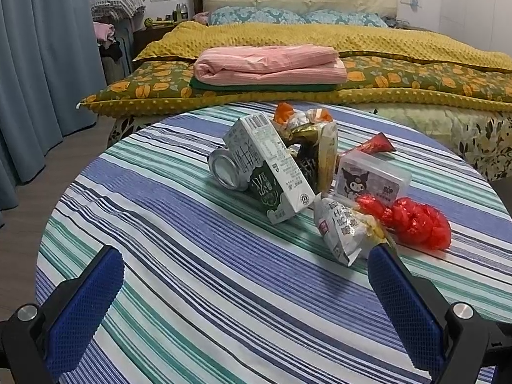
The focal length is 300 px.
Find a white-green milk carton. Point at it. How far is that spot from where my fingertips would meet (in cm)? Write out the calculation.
Where the fingertips would meet: at (245, 245), depth ≈ 13.1 cm
White-green milk carton: at (258, 151), depth ≈ 31.9 cm
Ahead = object depth − fingertip depth = 31.9 − 13.1 = 18.8 cm
Right of the fingertips ≈ 1.4 cm
Down from the fingertips ≈ -5.1 cm
Straight-line distance = √(ahead² + right² + down²) = √(18.8² + 1.4² + (-5.1)²) = 19.5 cm
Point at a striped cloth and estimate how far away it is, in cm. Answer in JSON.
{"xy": [234, 335], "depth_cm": 22.7}
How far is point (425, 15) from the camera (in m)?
2.34
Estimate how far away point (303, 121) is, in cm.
52.2
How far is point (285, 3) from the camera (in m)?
2.13
